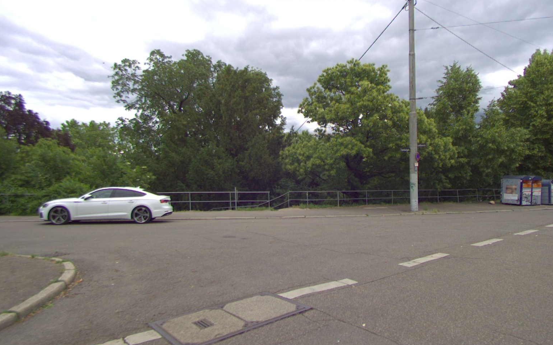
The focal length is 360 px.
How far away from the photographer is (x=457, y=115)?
2453 cm

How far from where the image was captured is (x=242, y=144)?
86.0 ft

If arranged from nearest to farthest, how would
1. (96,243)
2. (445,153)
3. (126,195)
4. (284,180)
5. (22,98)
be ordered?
1. (96,243)
2. (126,195)
3. (445,153)
4. (284,180)
5. (22,98)

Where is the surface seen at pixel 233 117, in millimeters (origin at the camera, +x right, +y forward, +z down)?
(-2914, 24412, -3574)

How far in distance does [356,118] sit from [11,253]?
21081 mm

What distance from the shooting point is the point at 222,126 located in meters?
24.1

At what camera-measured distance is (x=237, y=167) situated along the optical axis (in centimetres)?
2397

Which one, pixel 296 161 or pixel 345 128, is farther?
pixel 345 128

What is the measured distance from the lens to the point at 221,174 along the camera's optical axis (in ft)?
69.9

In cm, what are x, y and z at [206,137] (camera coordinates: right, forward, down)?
(-449, 2327, -220)

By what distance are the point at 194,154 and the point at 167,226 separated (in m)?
10.9

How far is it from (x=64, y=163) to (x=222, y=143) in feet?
29.2

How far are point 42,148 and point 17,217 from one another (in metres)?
3.59

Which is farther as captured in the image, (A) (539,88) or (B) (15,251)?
(A) (539,88)

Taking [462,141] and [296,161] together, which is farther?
[462,141]

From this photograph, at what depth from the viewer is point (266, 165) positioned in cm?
2293

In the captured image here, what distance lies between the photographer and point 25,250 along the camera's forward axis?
27.1ft

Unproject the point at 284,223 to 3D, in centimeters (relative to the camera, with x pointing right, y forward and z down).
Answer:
(32, 1293, 178)

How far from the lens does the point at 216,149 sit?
22.0 meters

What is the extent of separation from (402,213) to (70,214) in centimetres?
1440

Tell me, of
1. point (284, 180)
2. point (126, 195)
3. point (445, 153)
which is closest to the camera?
point (126, 195)

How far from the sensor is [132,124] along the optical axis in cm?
2827

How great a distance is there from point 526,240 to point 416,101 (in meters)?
11.6
